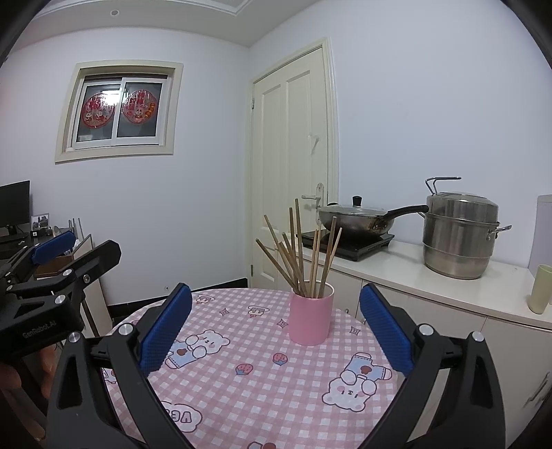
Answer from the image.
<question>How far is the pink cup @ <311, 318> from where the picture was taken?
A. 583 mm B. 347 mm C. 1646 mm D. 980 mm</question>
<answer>B.</answer>
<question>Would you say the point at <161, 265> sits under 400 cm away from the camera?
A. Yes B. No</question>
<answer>A.</answer>
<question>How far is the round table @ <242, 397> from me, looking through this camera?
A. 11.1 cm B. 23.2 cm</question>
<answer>B.</answer>
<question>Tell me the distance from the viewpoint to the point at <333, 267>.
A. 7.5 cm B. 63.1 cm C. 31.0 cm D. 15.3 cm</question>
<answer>B.</answer>
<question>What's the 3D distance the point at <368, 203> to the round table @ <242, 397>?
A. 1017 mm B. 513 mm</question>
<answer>A.</answer>
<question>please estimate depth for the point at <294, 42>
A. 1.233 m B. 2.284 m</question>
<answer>A.</answer>
